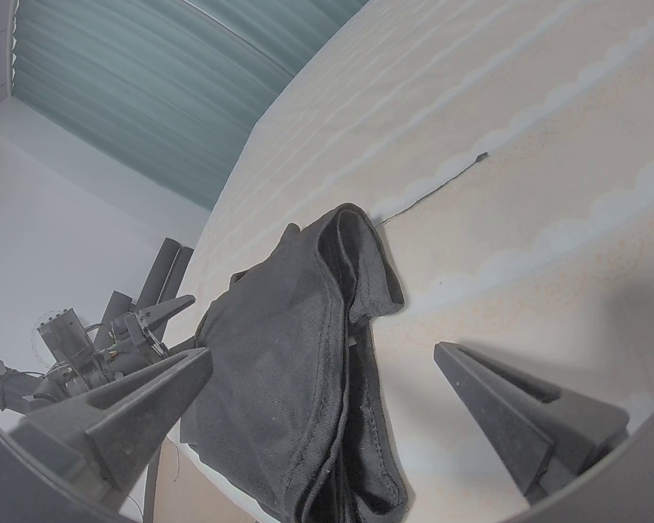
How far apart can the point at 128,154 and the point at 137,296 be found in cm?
133.3

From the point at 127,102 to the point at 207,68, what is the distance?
2.597 feet

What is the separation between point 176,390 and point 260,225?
1.055ft

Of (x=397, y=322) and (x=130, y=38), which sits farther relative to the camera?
(x=130, y=38)

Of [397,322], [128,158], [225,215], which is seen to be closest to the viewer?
[397,322]

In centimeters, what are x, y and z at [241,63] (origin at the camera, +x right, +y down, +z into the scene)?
(-53.1, -122.6, 116.6)

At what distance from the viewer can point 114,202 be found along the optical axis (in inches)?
65.69

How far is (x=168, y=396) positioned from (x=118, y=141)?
2.593m

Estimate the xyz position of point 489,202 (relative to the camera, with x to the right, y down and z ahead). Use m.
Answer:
(0.087, -0.029, 0.114)

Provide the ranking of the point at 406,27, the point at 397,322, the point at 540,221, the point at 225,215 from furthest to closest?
the point at 225,215
the point at 406,27
the point at 397,322
the point at 540,221

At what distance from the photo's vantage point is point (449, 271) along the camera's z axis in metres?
0.120

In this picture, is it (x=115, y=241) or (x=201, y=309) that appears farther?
(x=115, y=241)

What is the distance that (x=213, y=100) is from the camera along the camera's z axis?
1373mm

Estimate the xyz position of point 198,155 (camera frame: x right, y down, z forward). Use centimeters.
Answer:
(-109.5, -87.5, 177.5)

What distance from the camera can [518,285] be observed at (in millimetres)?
90

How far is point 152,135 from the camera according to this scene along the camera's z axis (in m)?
1.568

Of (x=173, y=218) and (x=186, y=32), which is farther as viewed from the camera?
(x=173, y=218)

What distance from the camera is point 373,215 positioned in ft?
0.601

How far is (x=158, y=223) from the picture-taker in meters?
1.944

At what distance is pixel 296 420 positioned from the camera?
127mm

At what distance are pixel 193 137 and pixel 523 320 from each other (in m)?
2.159

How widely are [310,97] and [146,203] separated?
7.098 ft

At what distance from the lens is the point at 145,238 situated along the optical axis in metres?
2.008
